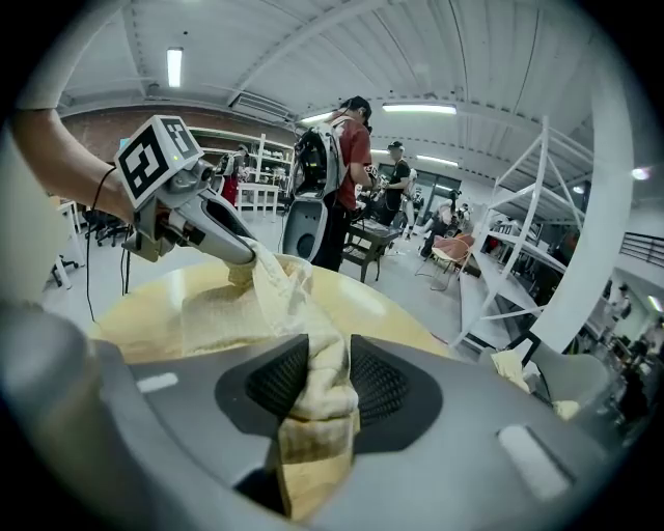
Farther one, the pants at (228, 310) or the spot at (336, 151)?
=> spot at (336, 151)
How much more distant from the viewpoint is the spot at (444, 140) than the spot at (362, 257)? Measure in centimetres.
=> 117.3
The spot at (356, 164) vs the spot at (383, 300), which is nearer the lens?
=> spot at (383, 300)
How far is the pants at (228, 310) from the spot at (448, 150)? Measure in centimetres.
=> 528.4
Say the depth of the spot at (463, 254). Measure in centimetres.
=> 235.8
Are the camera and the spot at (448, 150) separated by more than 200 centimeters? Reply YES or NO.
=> YES
